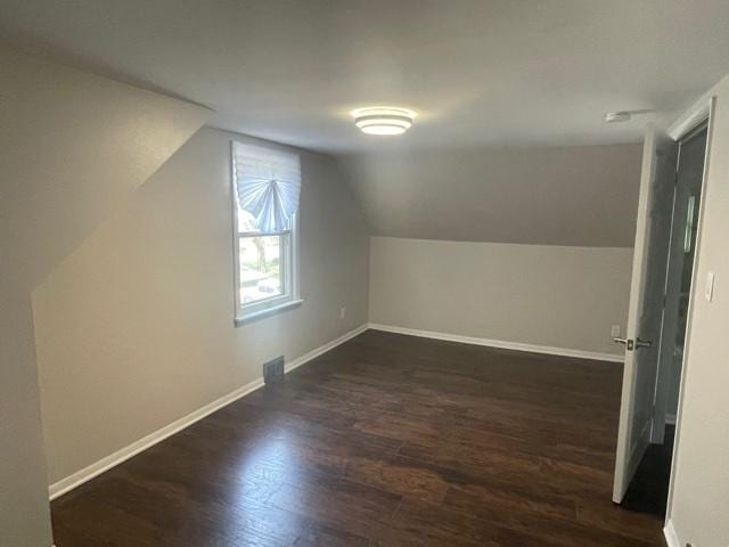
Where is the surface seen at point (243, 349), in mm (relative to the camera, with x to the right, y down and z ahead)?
(-971, 607, 3662)

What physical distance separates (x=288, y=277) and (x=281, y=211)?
690mm

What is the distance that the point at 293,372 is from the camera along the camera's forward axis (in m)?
4.22

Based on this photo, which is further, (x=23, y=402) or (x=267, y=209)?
(x=267, y=209)

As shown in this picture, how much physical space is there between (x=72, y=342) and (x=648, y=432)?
3.53 m

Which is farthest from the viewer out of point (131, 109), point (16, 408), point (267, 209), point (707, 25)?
point (267, 209)

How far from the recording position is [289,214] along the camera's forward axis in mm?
3969

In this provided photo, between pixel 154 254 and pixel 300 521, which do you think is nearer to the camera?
pixel 300 521

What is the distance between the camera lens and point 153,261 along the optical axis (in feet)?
9.23

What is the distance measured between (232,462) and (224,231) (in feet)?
5.18

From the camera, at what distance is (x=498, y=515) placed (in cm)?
228

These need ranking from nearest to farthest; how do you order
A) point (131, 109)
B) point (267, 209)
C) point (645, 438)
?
1. point (131, 109)
2. point (645, 438)
3. point (267, 209)

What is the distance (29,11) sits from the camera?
1.28 meters

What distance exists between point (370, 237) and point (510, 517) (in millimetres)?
3798

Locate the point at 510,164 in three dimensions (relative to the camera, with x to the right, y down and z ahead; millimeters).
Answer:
(1253, -931, 3914)

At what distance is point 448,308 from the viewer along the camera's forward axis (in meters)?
5.37

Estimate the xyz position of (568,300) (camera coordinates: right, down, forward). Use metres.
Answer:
(2.15, 0.28, 4.81)

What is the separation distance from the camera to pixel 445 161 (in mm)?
4059

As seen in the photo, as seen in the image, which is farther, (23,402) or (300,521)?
(300,521)

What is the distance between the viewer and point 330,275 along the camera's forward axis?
15.9 feet

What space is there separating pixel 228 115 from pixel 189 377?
69.7 inches

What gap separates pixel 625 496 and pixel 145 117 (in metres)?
3.08

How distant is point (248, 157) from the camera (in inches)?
136
